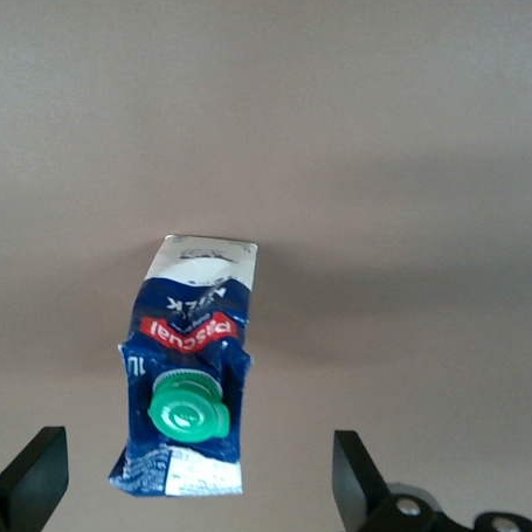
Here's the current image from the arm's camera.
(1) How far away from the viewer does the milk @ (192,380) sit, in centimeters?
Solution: 19.2 centimeters.
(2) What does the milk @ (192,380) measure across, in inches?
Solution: 2.1 inches.
